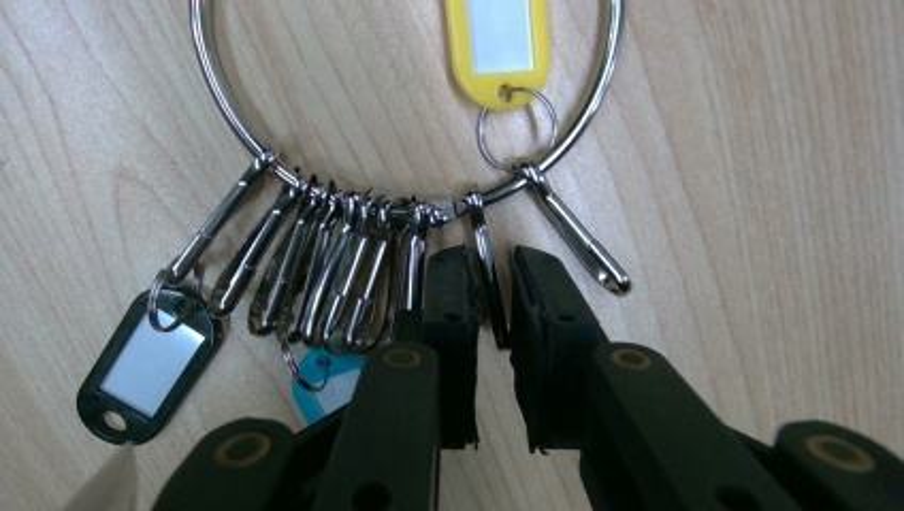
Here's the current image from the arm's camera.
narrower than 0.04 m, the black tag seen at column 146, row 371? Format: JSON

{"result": true}

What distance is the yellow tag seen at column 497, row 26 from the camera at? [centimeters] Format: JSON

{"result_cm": 9.8}

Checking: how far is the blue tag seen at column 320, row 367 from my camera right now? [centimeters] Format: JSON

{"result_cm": 11.5}

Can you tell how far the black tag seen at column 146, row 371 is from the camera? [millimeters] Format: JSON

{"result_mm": 113}

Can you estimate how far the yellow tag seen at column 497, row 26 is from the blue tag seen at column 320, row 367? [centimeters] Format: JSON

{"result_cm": 8.9}

